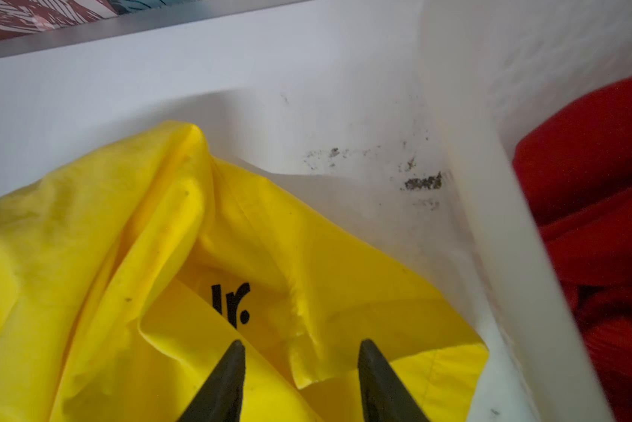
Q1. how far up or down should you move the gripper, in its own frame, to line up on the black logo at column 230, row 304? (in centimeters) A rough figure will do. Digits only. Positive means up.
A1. -4

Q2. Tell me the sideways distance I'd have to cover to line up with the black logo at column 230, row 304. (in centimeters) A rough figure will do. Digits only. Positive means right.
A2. -4

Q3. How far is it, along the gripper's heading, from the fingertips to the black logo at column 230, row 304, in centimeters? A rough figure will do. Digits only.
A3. 6

